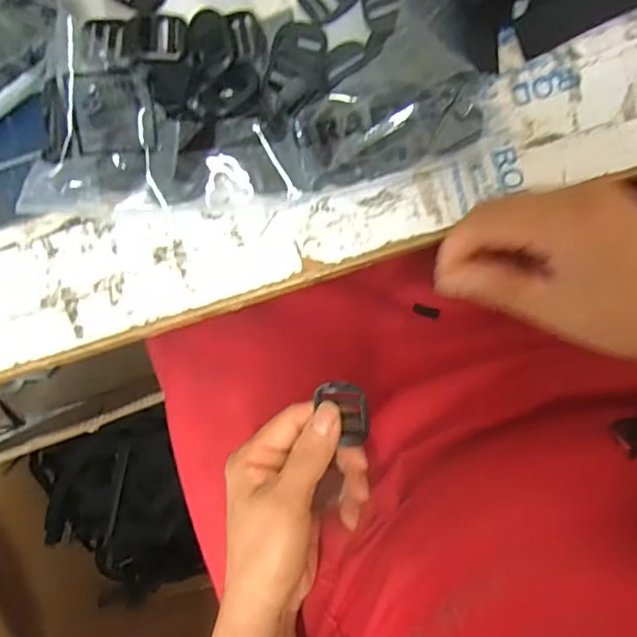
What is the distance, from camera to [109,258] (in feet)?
1.188

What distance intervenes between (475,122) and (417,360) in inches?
7.72

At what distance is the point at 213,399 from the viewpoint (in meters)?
0.402

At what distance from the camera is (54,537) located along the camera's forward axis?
95.8cm

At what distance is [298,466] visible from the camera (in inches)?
11.53

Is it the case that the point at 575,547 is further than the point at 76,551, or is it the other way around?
the point at 76,551

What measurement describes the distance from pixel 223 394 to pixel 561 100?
29.6 cm

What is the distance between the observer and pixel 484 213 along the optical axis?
0.256 metres

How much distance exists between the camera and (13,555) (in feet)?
2.932

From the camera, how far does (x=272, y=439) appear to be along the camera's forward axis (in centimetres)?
31.6

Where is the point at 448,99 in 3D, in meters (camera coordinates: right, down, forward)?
(0.071, -0.119, 0.300)

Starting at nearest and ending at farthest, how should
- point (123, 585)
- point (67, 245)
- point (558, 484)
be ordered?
point (558, 484) < point (67, 245) < point (123, 585)

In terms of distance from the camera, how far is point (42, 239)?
36.9 centimetres

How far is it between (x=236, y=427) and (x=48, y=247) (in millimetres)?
174

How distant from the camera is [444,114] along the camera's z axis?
0.305m

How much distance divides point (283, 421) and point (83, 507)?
83.8cm

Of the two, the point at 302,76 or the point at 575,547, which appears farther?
the point at 302,76

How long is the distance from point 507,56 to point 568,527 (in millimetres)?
271

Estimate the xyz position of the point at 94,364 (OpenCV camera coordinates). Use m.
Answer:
(-0.391, 0.083, 0.972)

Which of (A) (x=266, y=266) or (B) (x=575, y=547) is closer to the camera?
(B) (x=575, y=547)

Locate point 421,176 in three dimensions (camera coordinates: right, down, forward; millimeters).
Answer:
(64, -86, 337)

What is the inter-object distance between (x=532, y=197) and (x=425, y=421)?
18.7cm

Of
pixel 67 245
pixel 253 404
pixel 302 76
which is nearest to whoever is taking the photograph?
pixel 302 76
